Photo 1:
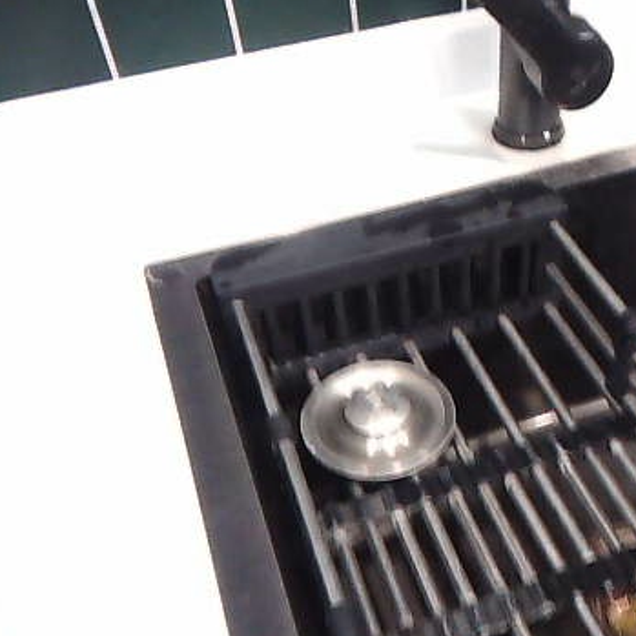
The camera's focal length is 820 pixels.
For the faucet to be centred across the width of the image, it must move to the left.
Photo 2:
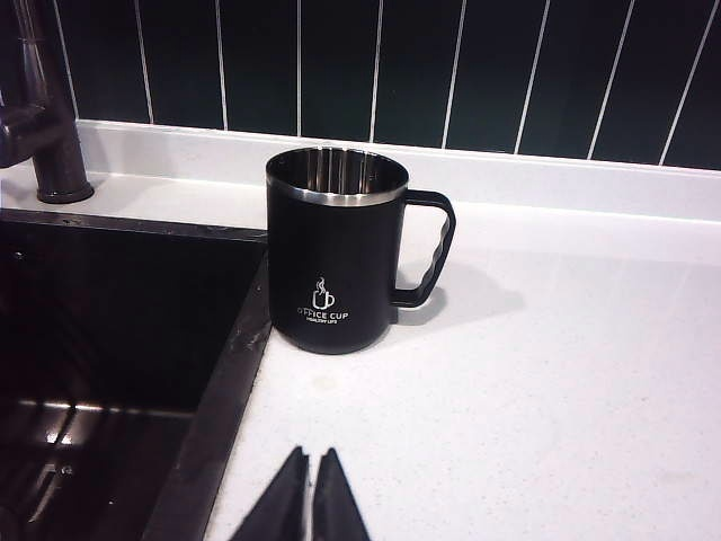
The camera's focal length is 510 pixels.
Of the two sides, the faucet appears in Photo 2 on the left.
